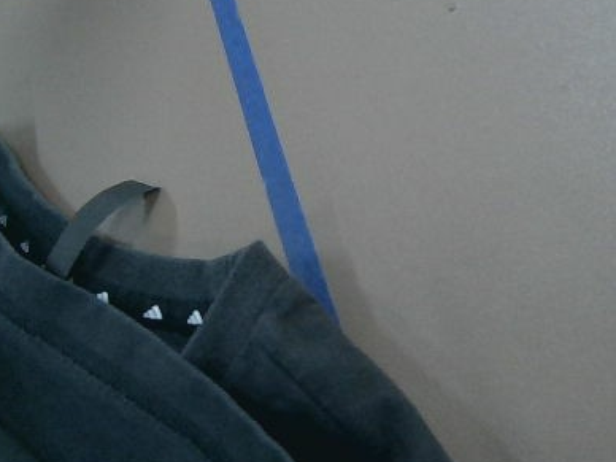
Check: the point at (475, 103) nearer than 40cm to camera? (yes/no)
Yes.

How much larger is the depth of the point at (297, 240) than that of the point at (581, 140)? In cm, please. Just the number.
3.6

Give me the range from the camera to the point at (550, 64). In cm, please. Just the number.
20.8

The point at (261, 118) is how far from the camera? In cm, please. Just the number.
25.7

